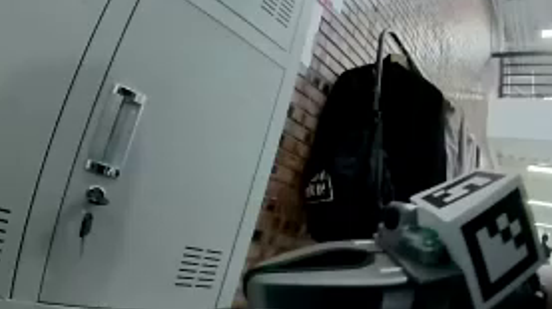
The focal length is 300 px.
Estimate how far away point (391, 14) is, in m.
1.716
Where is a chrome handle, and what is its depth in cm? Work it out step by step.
Position in the image: (116, 136)
Endpoints: (101, 174), (132, 89)
Size in the image = sqrt((132 - 101)^2 + (174 - 89)^2) = 90 px
Physical size ≈ 10.6 cm
Depth = focal length * physical size / size in the image = 300 * 10.6 / 90 = 35.3 cm
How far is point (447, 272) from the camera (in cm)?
15.1
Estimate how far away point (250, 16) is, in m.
0.440
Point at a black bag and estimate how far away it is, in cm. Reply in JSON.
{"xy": [377, 150], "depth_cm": 106.6}
